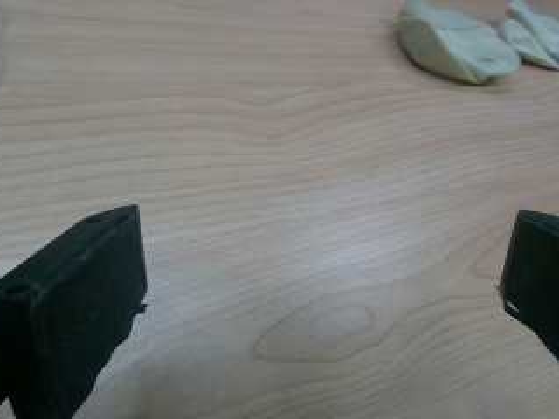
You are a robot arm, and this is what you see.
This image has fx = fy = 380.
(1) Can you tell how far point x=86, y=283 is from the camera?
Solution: Approximately 68mm.
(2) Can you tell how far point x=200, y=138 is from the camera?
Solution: Approximately 175mm.
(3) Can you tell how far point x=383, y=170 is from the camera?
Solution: Approximately 186mm.
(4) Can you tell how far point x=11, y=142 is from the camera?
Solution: Approximately 153mm.
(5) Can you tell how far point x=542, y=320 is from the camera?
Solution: Approximately 79mm.
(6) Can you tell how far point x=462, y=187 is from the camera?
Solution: Approximately 189mm.
